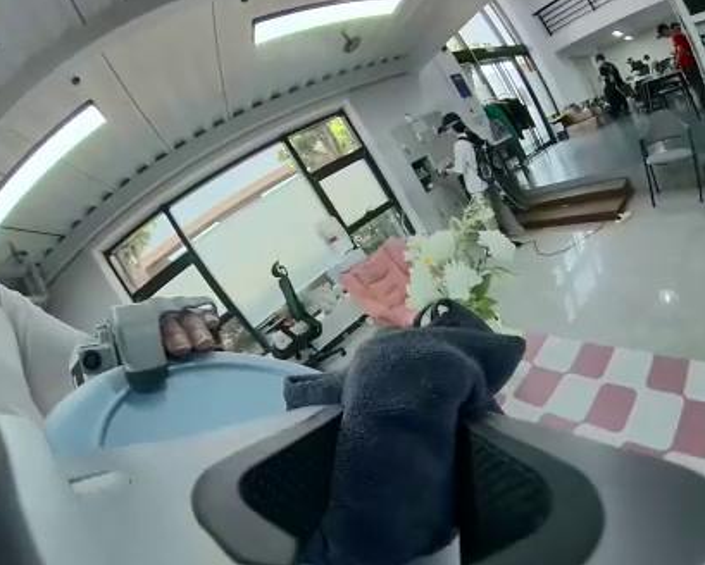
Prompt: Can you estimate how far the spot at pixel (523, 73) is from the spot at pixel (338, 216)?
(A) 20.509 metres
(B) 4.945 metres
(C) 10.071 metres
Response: B

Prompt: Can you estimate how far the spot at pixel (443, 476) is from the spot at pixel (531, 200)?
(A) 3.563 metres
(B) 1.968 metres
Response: A

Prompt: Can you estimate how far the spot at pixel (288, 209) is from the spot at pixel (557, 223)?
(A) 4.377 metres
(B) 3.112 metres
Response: B

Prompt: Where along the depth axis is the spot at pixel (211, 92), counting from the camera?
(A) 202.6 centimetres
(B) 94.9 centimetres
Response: A

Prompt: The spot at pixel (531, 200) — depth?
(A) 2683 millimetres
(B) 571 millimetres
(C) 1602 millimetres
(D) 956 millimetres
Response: A

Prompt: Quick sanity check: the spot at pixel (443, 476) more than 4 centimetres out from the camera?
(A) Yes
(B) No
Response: A

